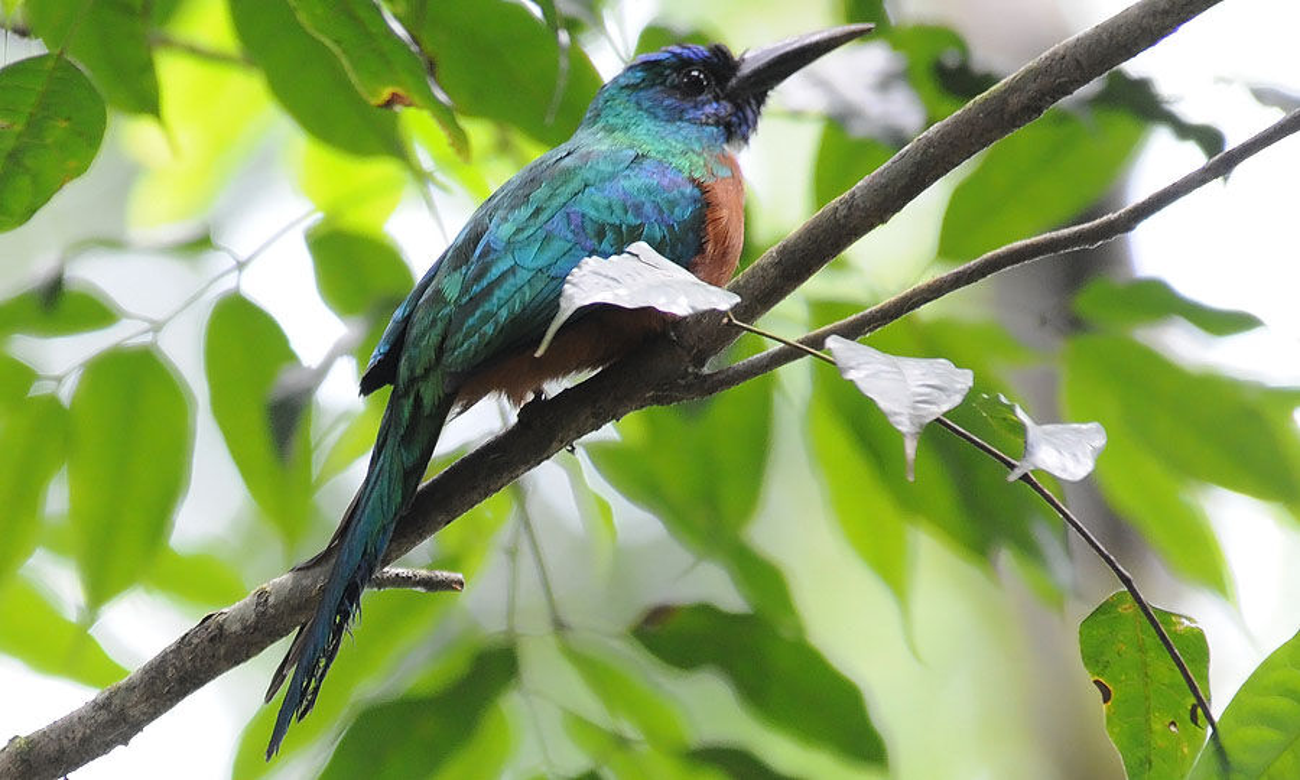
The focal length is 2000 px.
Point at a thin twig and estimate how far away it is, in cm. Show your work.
Position in the image: (1062, 512)
Edges: (728, 312), (1218, 724)
Apparent span = sqrt((1218 - 728)^2 + (724 - 312)^2) = 640 px
Real span ≈ 16.1 cm
Depth = focal length * real span / apparent span = 2000 * 16.1 / 640 = 50.3 cm
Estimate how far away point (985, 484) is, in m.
0.667
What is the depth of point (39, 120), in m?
0.589
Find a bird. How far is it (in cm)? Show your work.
Position in the image: (520, 285)
Edges: (266, 753), (850, 25)
Apparent span = sqrt((850 - 266)^2 + (753 - 25)^2) = 933 px
Real span ≈ 30.6 cm
Depth = focal length * real span / apparent span = 2000 * 30.6 / 933 = 65.6 cm
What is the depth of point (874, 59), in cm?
69.8
